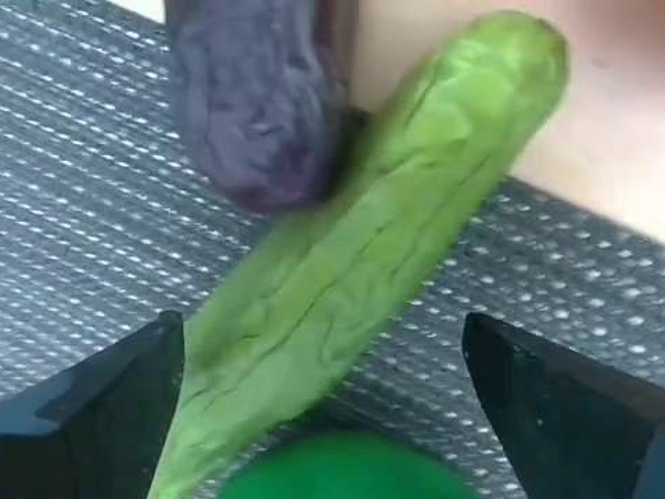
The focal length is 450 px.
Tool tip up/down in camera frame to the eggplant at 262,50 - Up.
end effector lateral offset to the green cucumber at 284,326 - Left 0.012 metres.
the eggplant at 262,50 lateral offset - Left 0.015 metres.
